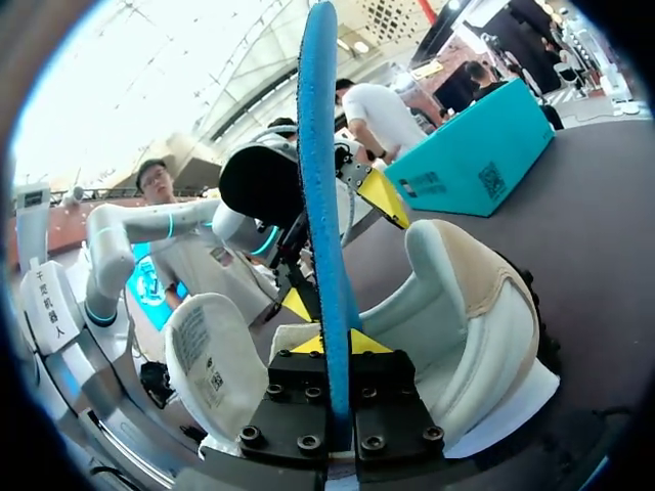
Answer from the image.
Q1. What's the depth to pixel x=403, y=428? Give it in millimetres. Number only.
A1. 46

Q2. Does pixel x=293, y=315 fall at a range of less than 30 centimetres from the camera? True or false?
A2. false

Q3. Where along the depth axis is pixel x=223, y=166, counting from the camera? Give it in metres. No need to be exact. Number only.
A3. 0.16

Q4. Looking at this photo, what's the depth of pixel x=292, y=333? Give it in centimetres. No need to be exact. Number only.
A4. 11

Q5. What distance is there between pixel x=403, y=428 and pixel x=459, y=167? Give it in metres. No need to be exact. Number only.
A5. 0.30

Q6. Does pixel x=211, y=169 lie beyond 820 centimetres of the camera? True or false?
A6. false

